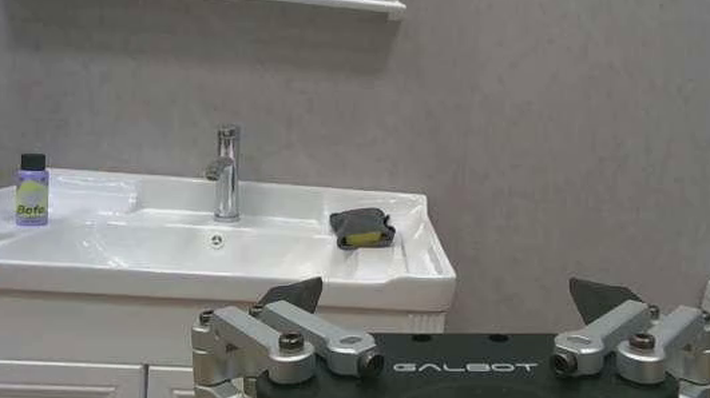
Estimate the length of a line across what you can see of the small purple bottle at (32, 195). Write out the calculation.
Physical size ≈ 11.9 cm
Opposite edges: (32, 154), (32, 225)
Size in the image = 225 - 154 = 71 px
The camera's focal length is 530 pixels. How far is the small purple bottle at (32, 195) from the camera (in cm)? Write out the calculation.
Depth = focal length × physical size / size in the image = 530 × 11.9 / 71 = 88.8 cm
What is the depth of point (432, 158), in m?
1.132
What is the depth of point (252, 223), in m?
1.029
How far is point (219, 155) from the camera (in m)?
0.999
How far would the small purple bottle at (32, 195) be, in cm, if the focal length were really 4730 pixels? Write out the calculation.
Depth = focal length × physical size / size in the image = 4730 × 11.9 / 71 = 792.8 cm
